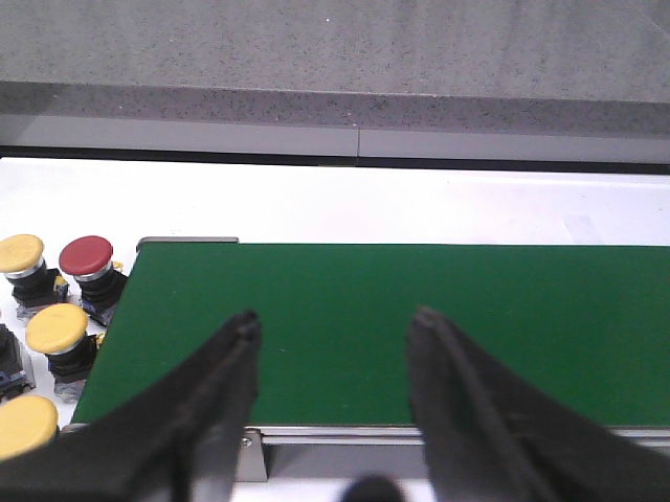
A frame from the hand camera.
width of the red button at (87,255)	37 mm
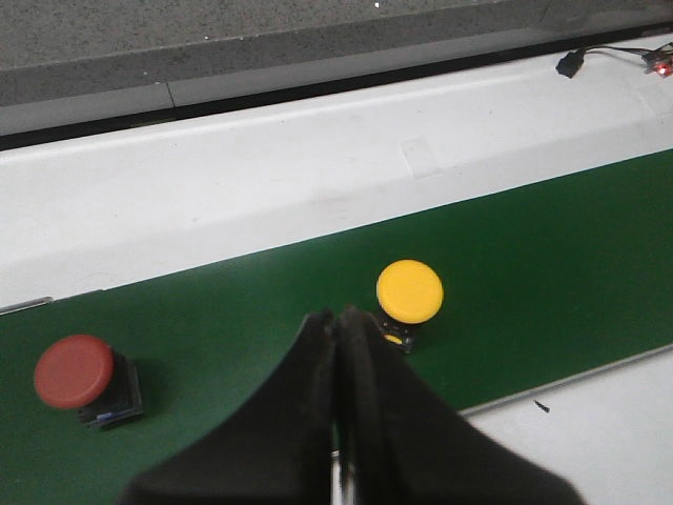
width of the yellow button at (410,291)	38 mm
